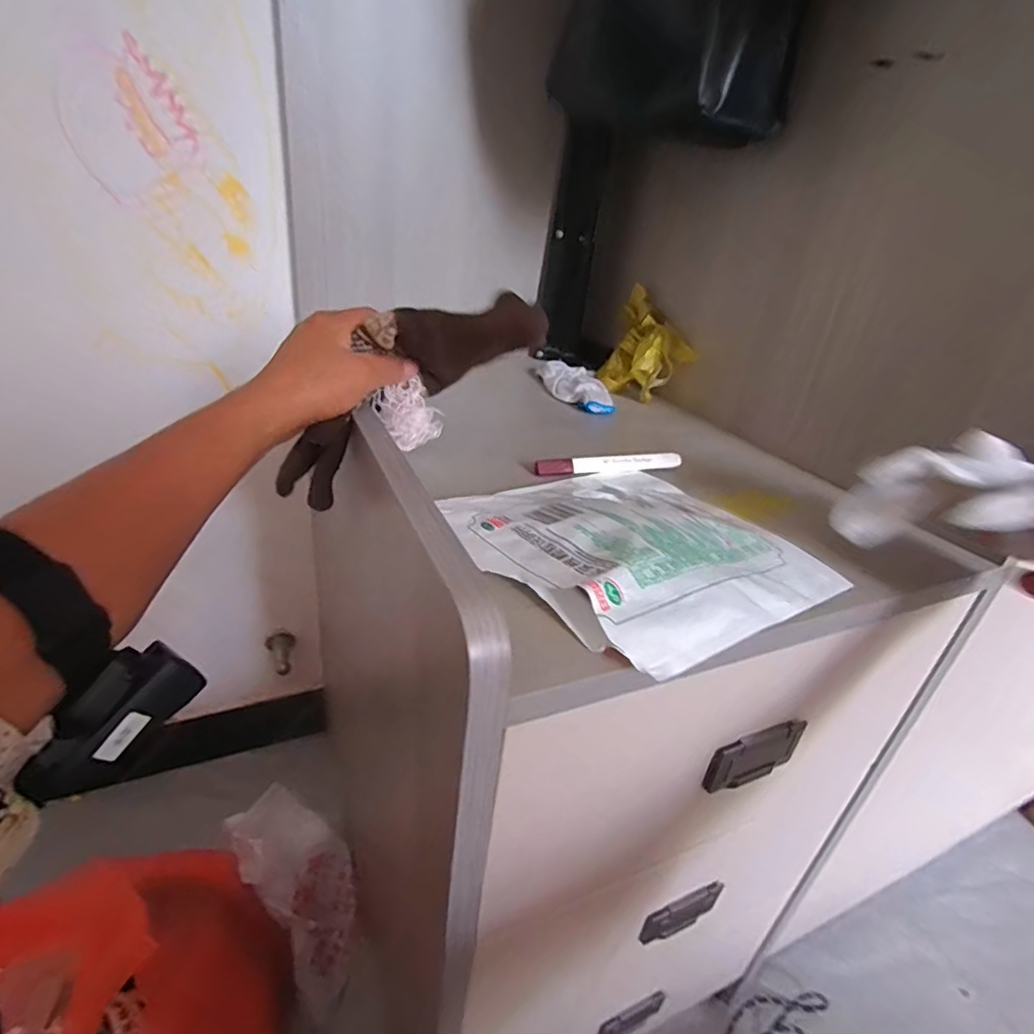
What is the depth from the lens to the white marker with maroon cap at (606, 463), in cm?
44.6
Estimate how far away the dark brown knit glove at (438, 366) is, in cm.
40.7
